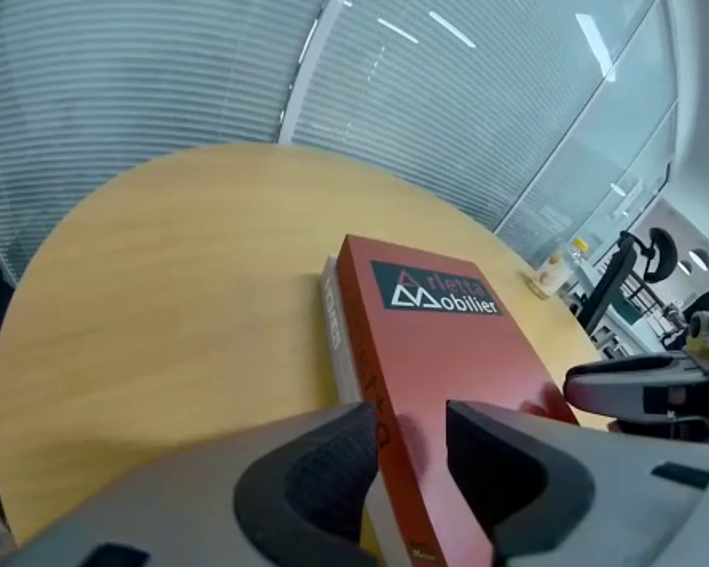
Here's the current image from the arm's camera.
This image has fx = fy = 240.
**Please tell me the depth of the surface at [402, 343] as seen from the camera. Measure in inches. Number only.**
5.9

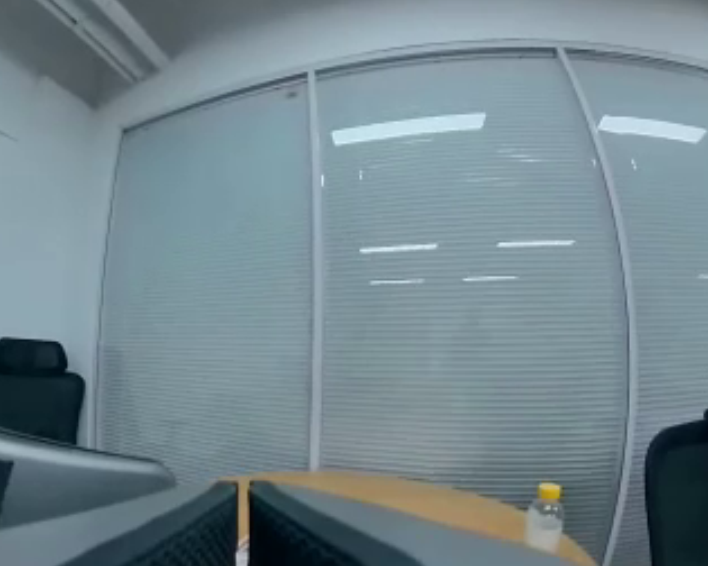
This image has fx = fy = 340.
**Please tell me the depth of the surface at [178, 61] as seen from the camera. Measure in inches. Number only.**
57.7

